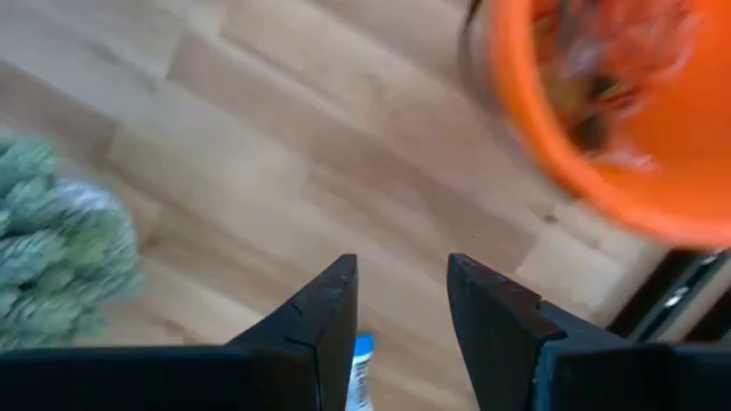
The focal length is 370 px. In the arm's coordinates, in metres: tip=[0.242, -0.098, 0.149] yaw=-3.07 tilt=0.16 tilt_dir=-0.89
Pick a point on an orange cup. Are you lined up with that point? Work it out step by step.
Orange cup: pixel (623, 79)
Spot straight below the gripper: (409, 182)
Gap right in the picture ≈ 0.131 m
Gap up in the picture ≈ 0.070 m
Picture right, in the arm's axes = (cos(yaw), sin(yaw)) = (cos(-3.07), sin(-3.07)) = (-0.997, -0.072)
Picture up, in the arm's axes = (-sin(yaw), cos(yaw)) = (0.072, -0.997)
Move = gap right × picture right + gap up × picture up = 0.131 × (-0.997, -0.072) + 0.070 × (0.072, -0.997) = (-0.126, -0.079) m
Goal = tip + move = (0.242, -0.098) + (-0.126, -0.079) = (0.116, -0.177) m
Distance to move = √((-0.126)² + (-0.079)²) = 0.149 m
Lined up (within 0.02 m)? 0.149 ≥ 0.02, so no
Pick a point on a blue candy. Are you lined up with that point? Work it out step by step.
Blue candy: pixel (362, 375)
Spot straight below the gripper: (409, 182)
Gap right in the picture ≈ -0.032 m
Gap up in the picture ≈ -0.151 m
Picture right, in the arm's axes = (cos(yaw), sin(yaw)) = (cos(-3.07), sin(-3.07)) = (-0.997, -0.072)
Picture up, in the arm's axes = (-sin(yaw), cos(yaw)) = (0.072, -0.997)
Move = gap right × picture right + gap up × picture up = -0.032 × (-0.997, -0.072) + (-0.151) × (0.072, -0.997) = (0.021, 0.153) m
Goal = tip + move = (0.242, -0.098) + (0.021, 0.153) = (0.263, 0.055) m
Distance to move = √(0.021² + 0.153²) = 0.154 m
Lined up (within 0.02 m)? 0.154 ≥ 0.02, so no
